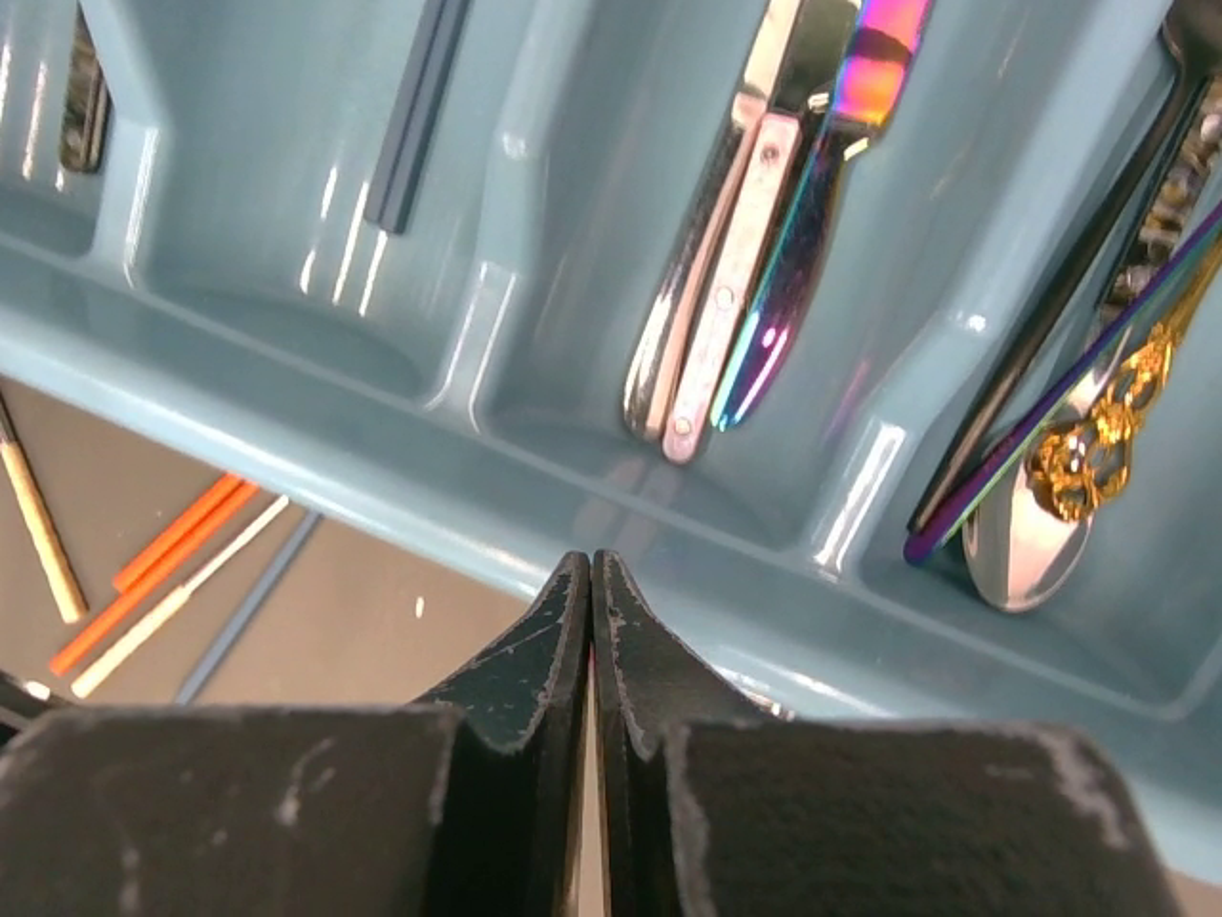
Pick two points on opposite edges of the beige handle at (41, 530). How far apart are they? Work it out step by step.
True size: about 8.1 cm
Opposite edges: (7, 444), (77, 620)
Size in pixels = sqrt((77 - 7)^2 + (620 - 444)^2) = 189 px
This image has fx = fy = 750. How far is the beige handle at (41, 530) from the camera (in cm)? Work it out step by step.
Distance from the camera = focal length * true size / size in pixels = 750 * 8.1 / 189 = 32.1 cm
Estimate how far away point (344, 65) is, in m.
0.25
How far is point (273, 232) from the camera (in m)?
0.26
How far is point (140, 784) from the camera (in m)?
0.03
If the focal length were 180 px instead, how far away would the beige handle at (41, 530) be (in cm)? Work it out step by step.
Distance from the camera = focal length * true size / size in pixels = 180 * 8.1 / 189 = 7.7 cm
